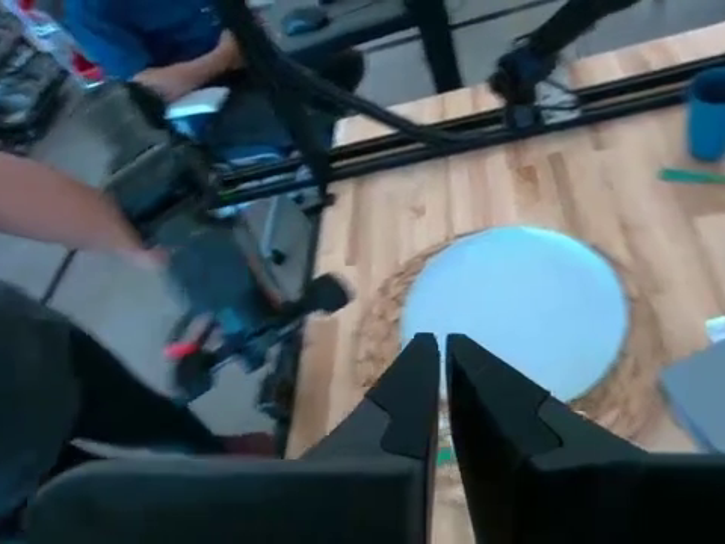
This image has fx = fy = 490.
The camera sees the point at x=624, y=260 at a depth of 60.6 centimetres.
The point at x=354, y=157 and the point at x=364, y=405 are 87.6 centimetres apart.
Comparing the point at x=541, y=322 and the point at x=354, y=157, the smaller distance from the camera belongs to the point at x=541, y=322.
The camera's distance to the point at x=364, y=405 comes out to 7.1 centimetres.
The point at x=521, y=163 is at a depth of 77.6 centimetres.
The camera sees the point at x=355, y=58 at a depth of 186.5 centimetres.
